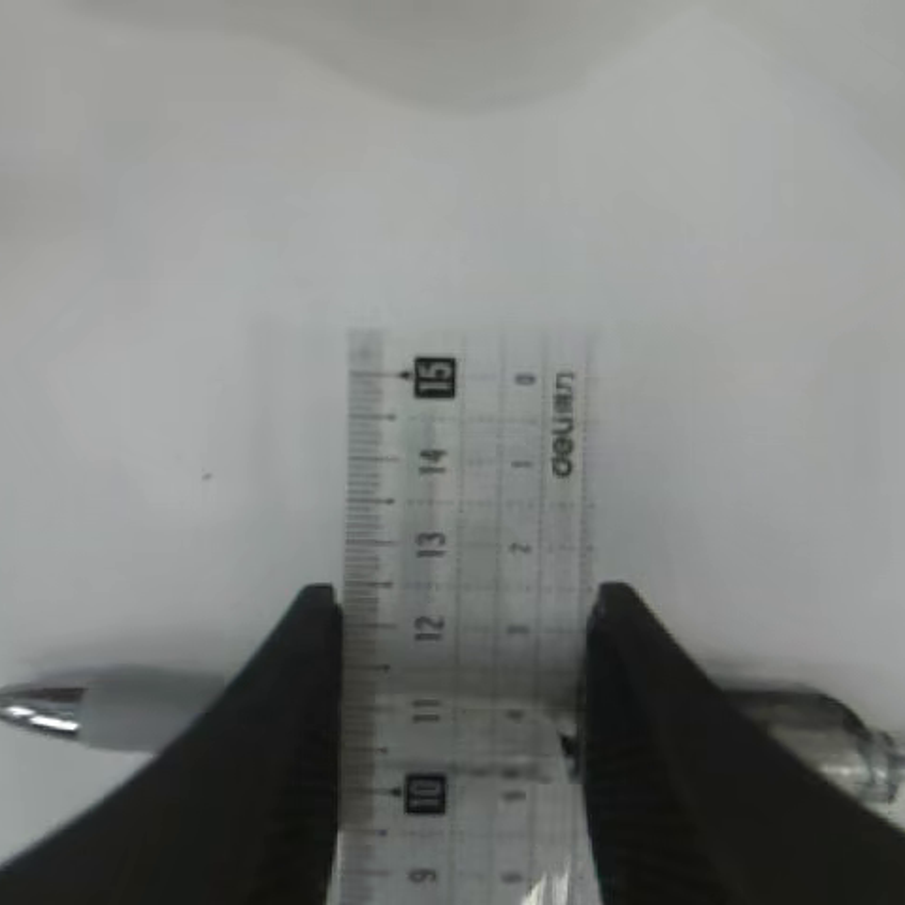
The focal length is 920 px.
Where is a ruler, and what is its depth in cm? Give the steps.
Location: (468, 508)
Edges: (345, 618), (585, 618)
Apparent span = 585 − 345 = 240 px
True span ≈ 2.8 cm
Depth = focal length × true span ÷ apparent span = 920 × 2.8 ÷ 240 = 10.7 cm
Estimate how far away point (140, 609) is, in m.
0.14
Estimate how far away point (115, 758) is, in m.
0.14
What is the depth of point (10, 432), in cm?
14.0
